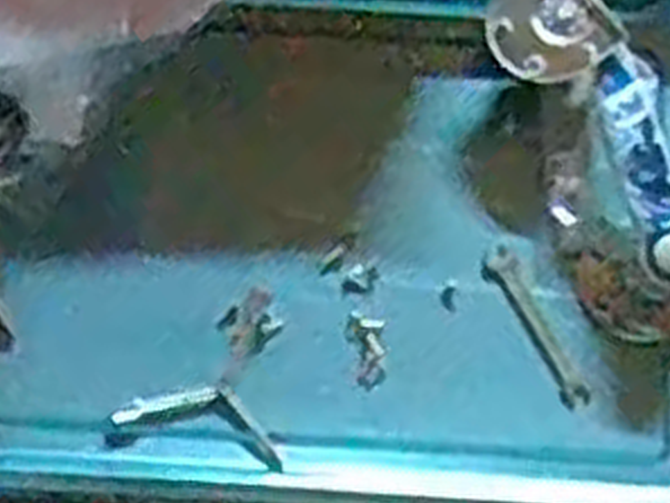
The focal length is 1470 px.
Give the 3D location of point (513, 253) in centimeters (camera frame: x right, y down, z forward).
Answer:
(12.0, 0.1, 99.8)

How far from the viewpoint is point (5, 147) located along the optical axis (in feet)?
3.224

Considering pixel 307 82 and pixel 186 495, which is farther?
pixel 307 82

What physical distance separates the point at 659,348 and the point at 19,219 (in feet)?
1.421

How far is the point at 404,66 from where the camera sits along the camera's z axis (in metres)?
1.034

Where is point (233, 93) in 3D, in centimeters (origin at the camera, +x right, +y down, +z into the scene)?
(-7.1, -11.0, 101.8)

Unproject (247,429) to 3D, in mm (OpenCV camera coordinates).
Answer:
(-57, 116, 956)

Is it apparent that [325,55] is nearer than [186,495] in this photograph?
No

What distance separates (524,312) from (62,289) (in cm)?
31.0

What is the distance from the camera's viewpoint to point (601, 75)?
975mm

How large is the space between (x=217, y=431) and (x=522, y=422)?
7.85 inches

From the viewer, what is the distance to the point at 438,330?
0.985 m

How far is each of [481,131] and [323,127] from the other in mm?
109

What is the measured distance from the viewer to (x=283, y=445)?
3.123 feet

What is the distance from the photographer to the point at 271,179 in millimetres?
1010

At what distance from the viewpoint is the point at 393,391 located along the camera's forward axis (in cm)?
97.1

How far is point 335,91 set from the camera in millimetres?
1029

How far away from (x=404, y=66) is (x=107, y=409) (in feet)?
1.037

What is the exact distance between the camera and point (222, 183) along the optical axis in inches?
39.62

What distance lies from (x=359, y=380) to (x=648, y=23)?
31.3 cm
